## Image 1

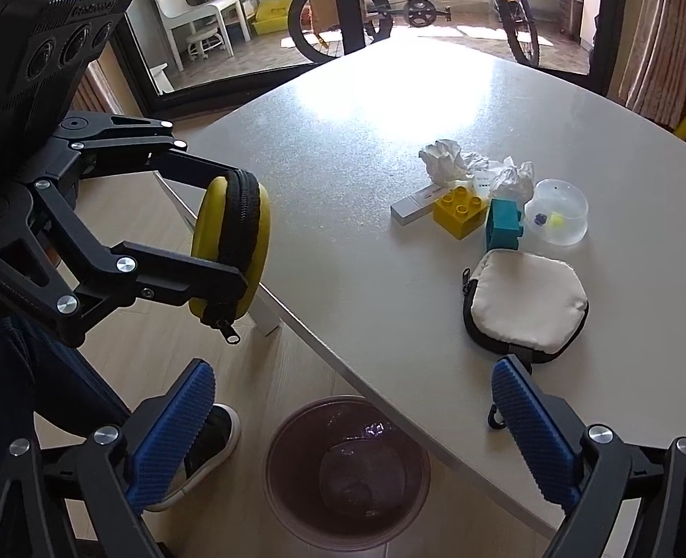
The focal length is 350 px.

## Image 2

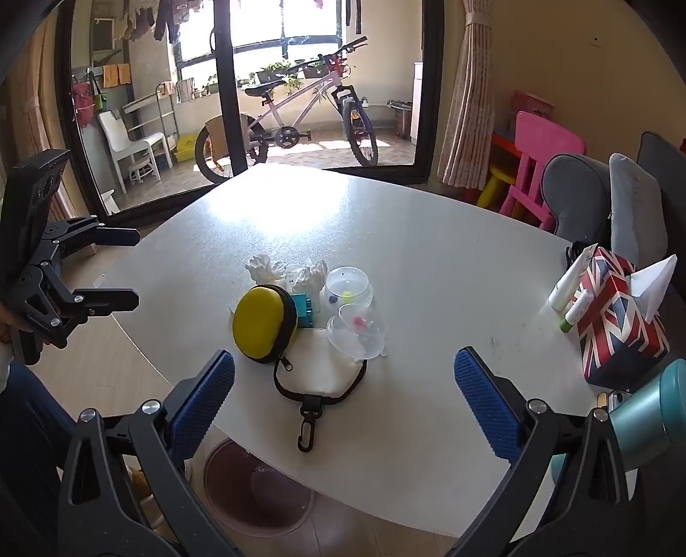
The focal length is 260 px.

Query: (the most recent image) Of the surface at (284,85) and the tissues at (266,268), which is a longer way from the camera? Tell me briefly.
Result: The surface at (284,85) is the more distant one.
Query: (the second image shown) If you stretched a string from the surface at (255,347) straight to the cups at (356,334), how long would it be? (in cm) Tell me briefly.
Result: It comes to 10.5 cm.
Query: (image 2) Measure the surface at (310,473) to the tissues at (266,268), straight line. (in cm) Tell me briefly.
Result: I'd say 22.2 cm.
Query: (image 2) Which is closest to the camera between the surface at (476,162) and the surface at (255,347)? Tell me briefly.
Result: The surface at (255,347), by the look of it.
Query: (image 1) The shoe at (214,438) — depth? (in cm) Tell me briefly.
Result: About 58.4 cm from the camera.
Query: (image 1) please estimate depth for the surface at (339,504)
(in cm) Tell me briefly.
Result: Roughly 51.3 cm from the viewpoint.
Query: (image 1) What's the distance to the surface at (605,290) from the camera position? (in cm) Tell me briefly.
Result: Somewhere near 21.3 cm.
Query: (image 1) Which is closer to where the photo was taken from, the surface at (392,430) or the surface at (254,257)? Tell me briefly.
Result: Going with the surface at (254,257).
